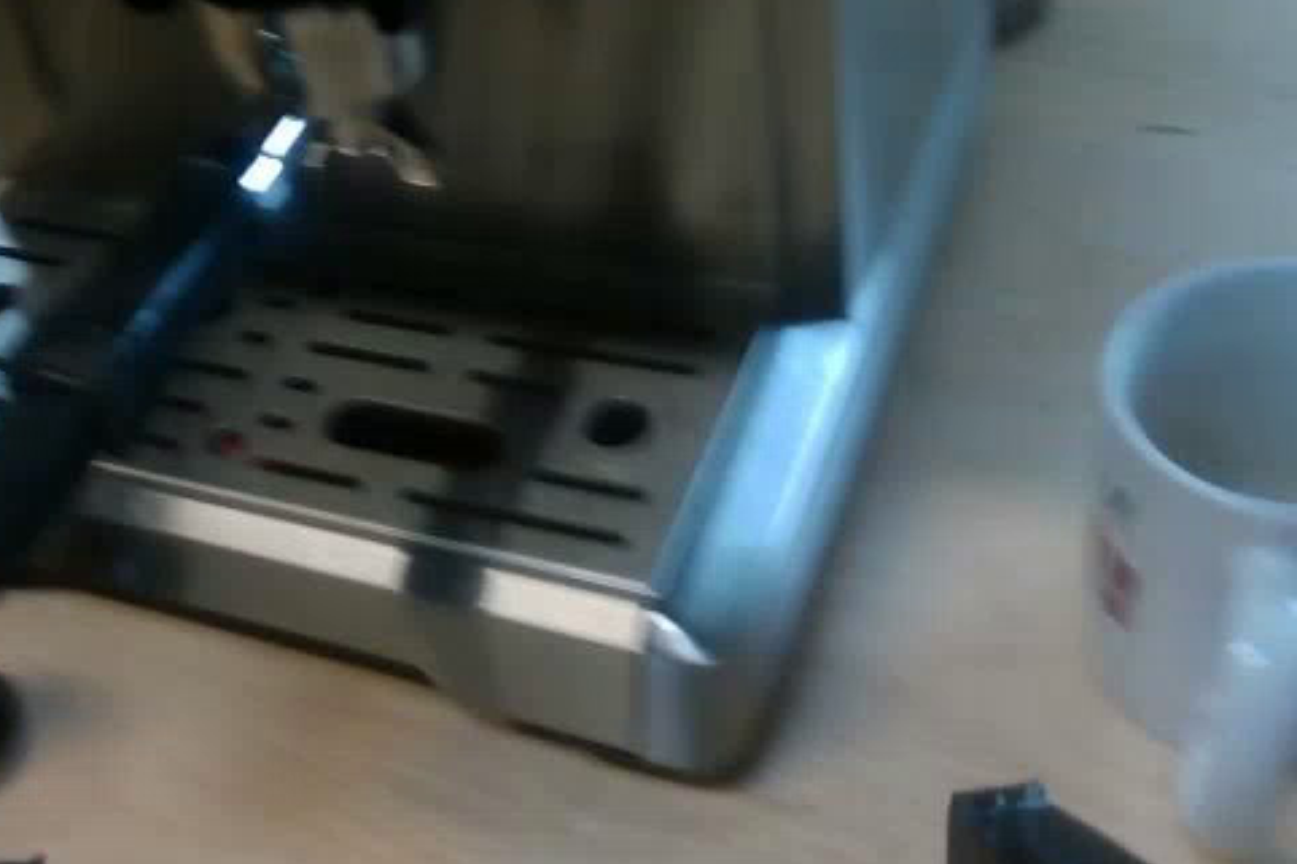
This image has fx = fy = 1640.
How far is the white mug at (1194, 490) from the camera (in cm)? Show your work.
Real size ~ 13.5 cm
Edges: (1194, 273), (1194, 835)
Size in the image = 835 - 273 = 562 px
Distance from the camera = focal length * real size / size in the image = 1640 * 13.5 / 562 = 39.4 cm
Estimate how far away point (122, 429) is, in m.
0.357
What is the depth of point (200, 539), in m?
0.468
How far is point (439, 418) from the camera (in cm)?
47.3
